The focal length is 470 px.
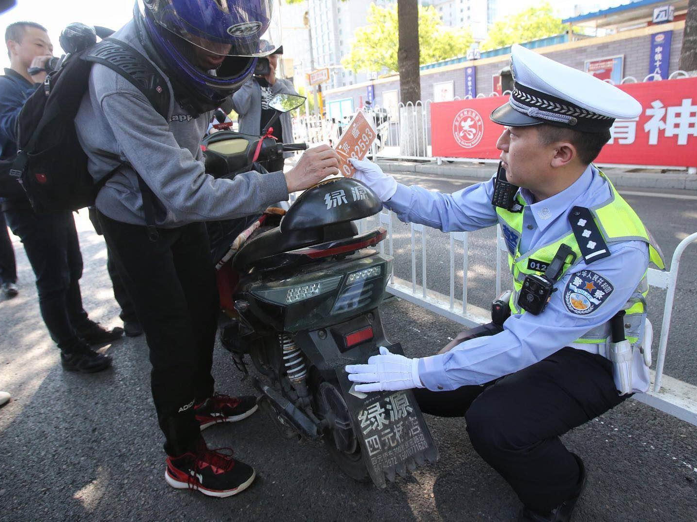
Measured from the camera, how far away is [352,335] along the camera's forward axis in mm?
1874

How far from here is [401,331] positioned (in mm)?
3154

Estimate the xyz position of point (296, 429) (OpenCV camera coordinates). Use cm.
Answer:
(-21, 69, 190)

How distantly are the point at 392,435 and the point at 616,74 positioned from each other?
78.6ft

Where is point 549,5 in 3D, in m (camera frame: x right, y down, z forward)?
(19.44, -24.84, 45.41)

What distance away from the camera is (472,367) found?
153 centimetres

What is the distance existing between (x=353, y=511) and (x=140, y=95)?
167 centimetres

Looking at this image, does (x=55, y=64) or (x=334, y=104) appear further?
(x=334, y=104)

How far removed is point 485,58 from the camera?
86.2ft

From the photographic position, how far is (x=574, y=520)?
1.67 metres

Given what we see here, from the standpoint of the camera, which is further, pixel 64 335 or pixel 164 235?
pixel 64 335

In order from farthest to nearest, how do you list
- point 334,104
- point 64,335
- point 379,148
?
point 334,104, point 379,148, point 64,335

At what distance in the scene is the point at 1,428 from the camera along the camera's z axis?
98.7 inches

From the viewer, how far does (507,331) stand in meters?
1.52

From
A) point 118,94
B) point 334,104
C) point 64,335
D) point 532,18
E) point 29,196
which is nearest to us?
point 118,94

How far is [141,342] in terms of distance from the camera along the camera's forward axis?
3.35m

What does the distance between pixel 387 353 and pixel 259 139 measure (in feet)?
3.56

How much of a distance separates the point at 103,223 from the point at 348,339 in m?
1.04

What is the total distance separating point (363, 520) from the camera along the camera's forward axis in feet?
5.74

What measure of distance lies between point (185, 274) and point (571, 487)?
1694 mm

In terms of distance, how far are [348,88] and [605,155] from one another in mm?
32005

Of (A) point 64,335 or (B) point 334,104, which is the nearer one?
(A) point 64,335

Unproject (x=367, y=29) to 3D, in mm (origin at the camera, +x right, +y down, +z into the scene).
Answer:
(1541, -18472, 37169)
